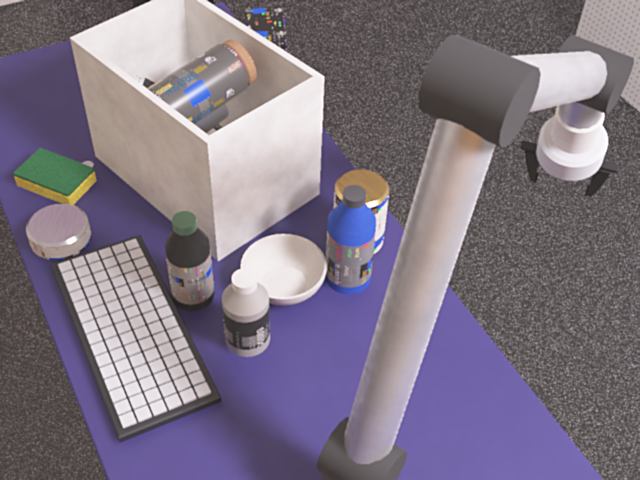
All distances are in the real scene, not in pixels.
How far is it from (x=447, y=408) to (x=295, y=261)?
298 mm

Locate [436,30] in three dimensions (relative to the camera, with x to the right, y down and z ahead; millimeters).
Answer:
(436, -785, 3249)

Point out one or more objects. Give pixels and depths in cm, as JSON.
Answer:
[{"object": "bottle", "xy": [246, 314], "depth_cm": 105.4}, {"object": "bowl", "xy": [286, 267], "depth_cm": 121.6}]

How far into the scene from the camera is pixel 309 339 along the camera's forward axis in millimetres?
1139

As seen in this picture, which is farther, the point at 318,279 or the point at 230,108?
the point at 230,108

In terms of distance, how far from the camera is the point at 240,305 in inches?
41.41

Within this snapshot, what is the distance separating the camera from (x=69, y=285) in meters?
1.17

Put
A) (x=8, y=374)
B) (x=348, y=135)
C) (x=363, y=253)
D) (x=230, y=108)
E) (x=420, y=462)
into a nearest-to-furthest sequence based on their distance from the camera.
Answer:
(x=420, y=462) < (x=363, y=253) < (x=230, y=108) < (x=8, y=374) < (x=348, y=135)

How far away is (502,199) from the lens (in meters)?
2.65

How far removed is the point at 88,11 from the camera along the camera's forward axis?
3.27 meters

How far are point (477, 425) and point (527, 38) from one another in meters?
2.45

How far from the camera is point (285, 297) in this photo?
3.710 feet

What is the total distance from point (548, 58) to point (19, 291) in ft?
6.21

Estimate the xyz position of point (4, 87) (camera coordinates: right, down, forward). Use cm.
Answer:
(-53.7, -26.0, 147.7)

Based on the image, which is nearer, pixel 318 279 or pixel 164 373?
pixel 164 373

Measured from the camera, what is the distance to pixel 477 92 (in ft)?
2.12

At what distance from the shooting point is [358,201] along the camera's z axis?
1.08 meters

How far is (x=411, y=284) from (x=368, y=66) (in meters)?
2.42
